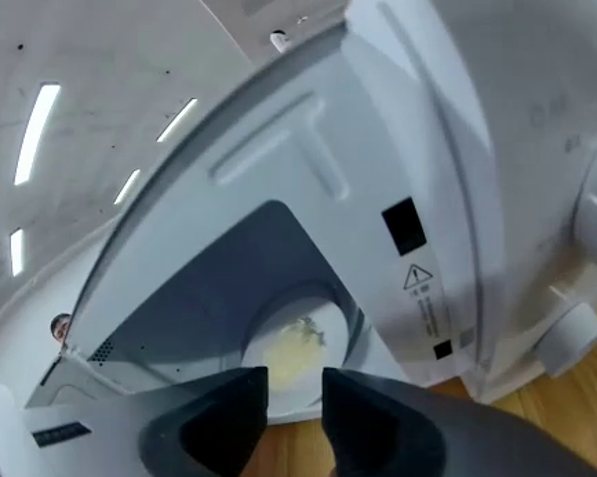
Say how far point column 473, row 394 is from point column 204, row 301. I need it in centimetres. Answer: 37.8 centimetres
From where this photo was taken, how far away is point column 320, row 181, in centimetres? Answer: 7.0 centimetres
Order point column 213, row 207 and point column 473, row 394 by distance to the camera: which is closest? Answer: point column 213, row 207
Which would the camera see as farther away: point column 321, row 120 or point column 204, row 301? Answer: point column 204, row 301
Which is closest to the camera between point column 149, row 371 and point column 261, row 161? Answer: point column 261, row 161
